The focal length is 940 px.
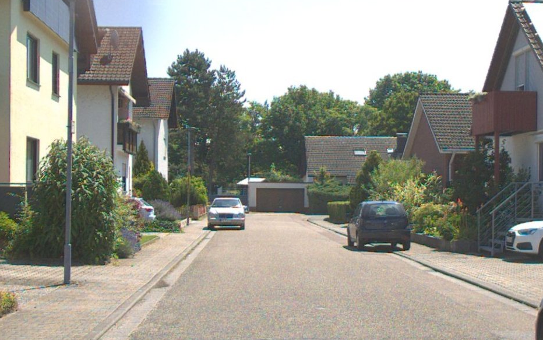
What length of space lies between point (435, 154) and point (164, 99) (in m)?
25.7

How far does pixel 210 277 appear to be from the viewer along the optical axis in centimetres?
1792

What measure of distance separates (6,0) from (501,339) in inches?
693

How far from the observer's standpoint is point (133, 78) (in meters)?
51.6

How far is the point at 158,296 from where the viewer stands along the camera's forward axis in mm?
14859

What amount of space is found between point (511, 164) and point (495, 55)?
354cm

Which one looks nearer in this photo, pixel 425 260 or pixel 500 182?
pixel 425 260

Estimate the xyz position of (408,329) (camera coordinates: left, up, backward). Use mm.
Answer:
(-1590, -1766, -10880)

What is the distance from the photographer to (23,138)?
25487 millimetres

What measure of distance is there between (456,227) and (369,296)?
43.0 ft

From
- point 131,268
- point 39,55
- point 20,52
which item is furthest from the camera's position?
point 39,55

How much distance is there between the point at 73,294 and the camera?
47.8 ft

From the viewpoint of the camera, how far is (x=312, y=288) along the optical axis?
15.5 meters

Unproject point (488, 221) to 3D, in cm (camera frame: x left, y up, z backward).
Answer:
(-644, -145, -2781)

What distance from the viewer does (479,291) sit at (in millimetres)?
15772

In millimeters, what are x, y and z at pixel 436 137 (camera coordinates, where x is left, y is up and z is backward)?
(-7572, 1390, -43006)

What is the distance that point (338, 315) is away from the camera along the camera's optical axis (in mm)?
12273

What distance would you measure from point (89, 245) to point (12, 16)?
6.86m

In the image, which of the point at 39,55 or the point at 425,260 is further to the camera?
the point at 39,55

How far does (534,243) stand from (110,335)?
1433 cm

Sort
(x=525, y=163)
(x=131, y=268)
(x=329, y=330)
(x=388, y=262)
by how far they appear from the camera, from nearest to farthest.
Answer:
(x=329, y=330) → (x=131, y=268) → (x=388, y=262) → (x=525, y=163)

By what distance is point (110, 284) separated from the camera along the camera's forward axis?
16.2 meters

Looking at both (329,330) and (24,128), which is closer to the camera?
(329,330)
